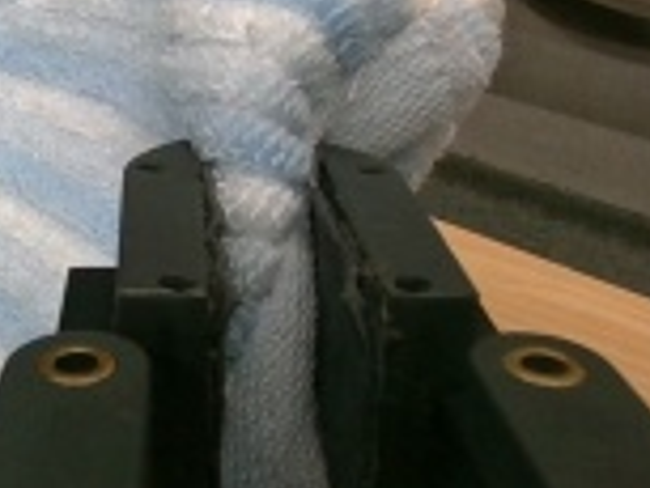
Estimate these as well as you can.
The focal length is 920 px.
Report the depth value at the surface at <609, 36>.
A) 41 inches B) 72 inches C) 220 inches D) 126 inches
Answer:
B
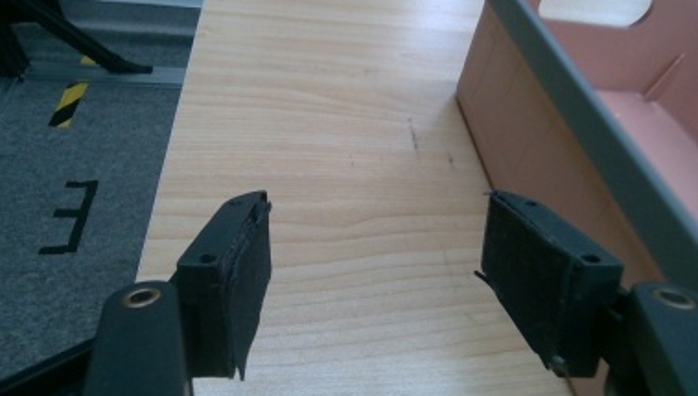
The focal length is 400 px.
Report the depth value at the surface at <21, 63>.
A) 61 inches B) 88 inches C) 42 inches D) 29 inches
Answer:
C
